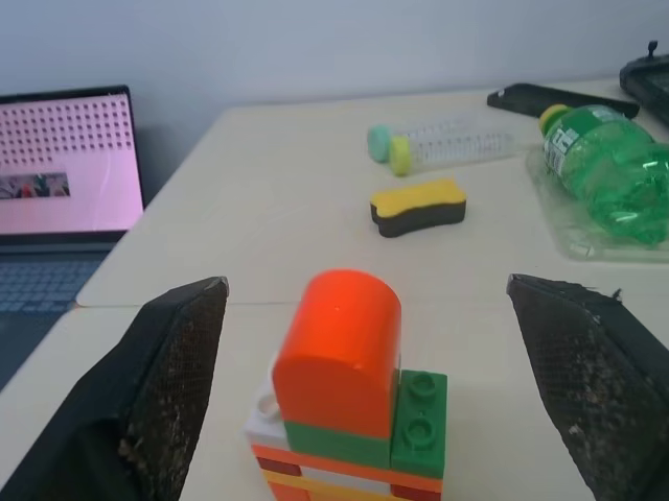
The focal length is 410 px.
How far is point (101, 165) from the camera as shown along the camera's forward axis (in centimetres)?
66.8

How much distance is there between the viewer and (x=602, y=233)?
295 mm

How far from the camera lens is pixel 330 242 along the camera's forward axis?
13.20 inches

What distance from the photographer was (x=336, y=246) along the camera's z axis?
1.084 feet

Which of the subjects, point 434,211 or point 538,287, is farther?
point 434,211

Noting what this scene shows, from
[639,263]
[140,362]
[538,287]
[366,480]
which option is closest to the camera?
[140,362]

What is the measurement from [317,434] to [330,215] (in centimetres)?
24.6

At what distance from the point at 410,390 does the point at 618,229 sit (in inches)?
8.73

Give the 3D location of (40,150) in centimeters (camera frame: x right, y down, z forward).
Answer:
(-49.0, -16.9, 67.7)

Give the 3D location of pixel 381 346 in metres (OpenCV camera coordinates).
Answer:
(0.014, 0.027, 0.120)

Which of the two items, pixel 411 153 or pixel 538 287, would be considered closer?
pixel 538 287

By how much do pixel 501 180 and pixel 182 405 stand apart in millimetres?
365

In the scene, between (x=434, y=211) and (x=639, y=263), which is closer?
(x=639, y=263)

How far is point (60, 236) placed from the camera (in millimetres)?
694

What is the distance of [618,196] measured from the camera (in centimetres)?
26.4

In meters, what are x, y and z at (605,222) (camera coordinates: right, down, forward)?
(0.185, -0.020, 0.278)

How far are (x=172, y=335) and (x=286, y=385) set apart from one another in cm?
6.5

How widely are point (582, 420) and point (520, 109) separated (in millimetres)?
480

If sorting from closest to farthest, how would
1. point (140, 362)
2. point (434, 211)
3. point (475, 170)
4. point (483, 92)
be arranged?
1. point (140, 362)
2. point (434, 211)
3. point (475, 170)
4. point (483, 92)

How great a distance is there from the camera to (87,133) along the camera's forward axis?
0.655 meters

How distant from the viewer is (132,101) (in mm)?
654

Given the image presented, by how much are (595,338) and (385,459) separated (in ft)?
0.302

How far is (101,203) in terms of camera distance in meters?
0.683
